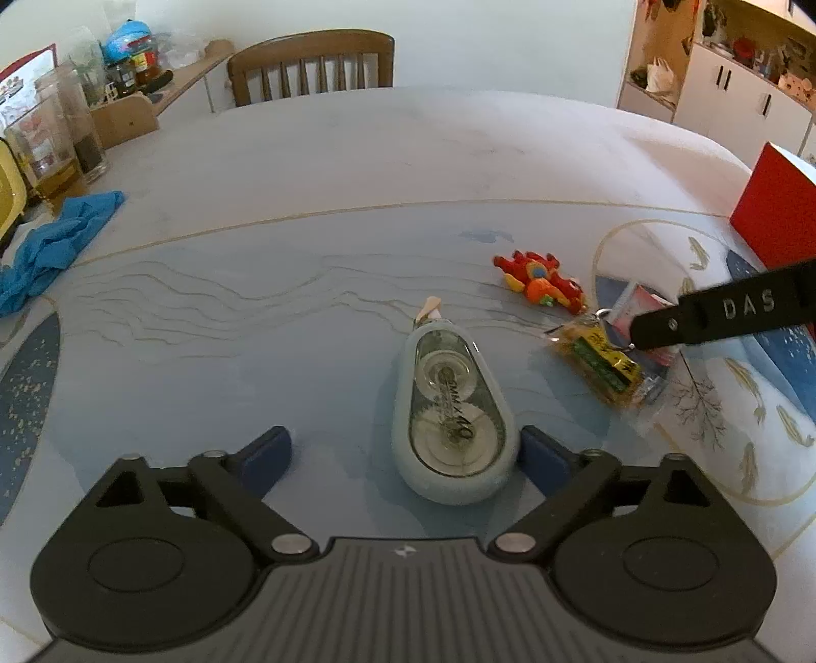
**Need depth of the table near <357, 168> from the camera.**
Approximately 28.9 centimetres

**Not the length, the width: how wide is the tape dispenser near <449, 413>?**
Approximately 4.7 centimetres

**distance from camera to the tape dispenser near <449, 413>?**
Approximately 14.8 centimetres

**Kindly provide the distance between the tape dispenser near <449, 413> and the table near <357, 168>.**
Approximately 22.7 centimetres

